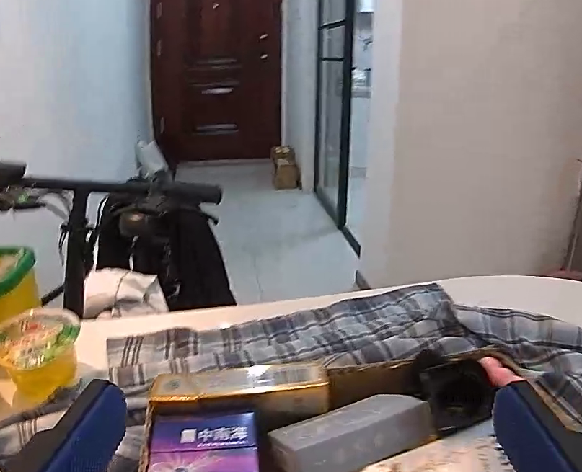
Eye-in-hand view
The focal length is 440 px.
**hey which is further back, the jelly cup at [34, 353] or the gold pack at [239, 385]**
jelly cup

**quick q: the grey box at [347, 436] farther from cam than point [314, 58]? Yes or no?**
No

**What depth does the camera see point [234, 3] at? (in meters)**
3.531

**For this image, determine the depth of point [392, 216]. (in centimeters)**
157.6

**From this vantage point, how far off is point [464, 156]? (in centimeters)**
151.8

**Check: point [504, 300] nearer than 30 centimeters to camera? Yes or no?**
No

